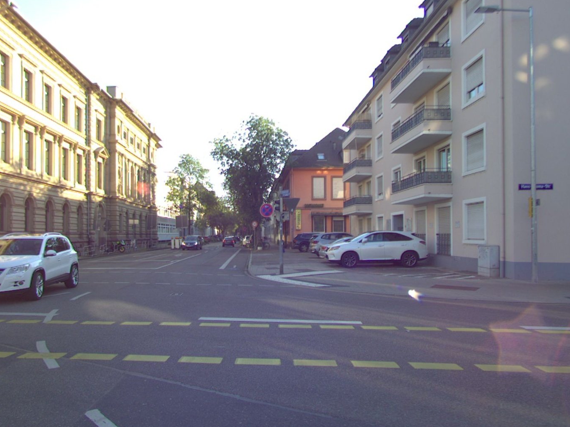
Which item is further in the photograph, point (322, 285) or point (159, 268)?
point (159, 268)

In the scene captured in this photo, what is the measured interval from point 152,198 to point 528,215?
183 feet

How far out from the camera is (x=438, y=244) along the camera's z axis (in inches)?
800

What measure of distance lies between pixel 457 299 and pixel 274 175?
31594 millimetres

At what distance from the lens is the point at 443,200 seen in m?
19.9

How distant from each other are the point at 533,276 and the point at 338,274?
6318 mm

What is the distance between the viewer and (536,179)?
14183 mm

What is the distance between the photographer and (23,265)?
31.2ft

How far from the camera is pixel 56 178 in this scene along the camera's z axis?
1337 inches

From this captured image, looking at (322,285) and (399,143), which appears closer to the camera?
(322,285)

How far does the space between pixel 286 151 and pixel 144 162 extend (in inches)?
1068

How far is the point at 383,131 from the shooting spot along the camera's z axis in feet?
93.4

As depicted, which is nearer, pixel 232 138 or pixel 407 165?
pixel 407 165

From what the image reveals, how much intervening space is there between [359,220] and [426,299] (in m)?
24.5

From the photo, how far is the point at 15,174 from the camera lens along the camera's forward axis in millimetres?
27142

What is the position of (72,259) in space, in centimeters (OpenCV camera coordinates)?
(-646, 137, 1210)

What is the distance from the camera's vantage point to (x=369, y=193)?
32740 millimetres

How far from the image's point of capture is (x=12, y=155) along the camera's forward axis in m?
27.4

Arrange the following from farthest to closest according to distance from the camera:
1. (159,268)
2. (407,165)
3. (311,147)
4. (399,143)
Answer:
(311,147), (407,165), (399,143), (159,268)

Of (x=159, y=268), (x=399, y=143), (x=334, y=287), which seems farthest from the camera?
(x=399, y=143)

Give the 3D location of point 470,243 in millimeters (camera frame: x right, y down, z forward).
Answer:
(7224, 1184, 17470)

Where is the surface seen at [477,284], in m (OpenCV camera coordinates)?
(5.75, 2.10, 13.37)

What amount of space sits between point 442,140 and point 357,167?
11.2 m
